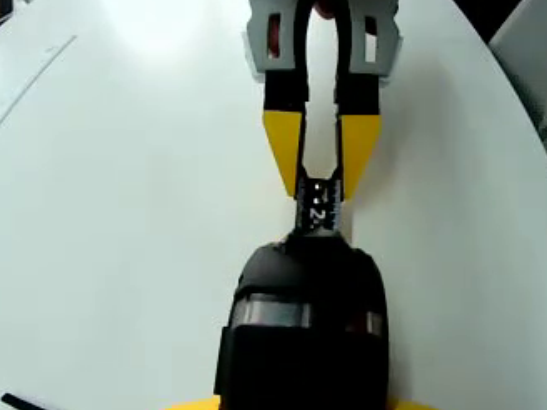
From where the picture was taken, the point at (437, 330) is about 15.6 centimetres away.
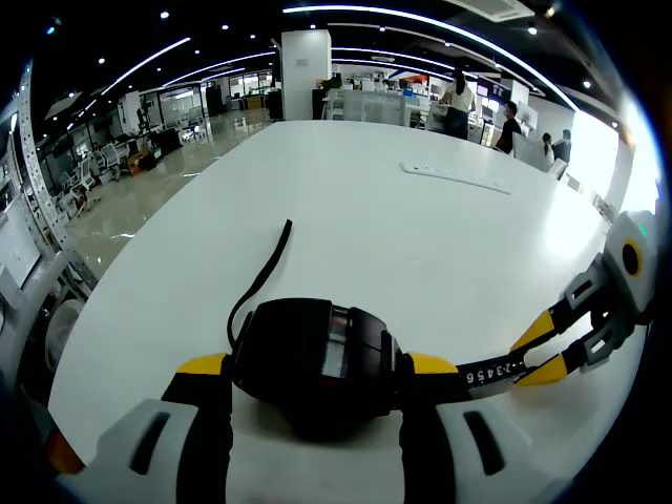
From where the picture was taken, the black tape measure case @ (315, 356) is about 7.5 centimetres away.
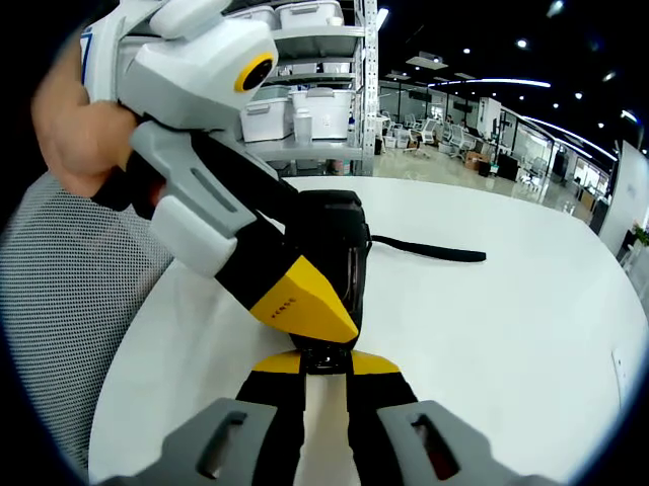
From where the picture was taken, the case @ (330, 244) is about 10.0 centimetres away.
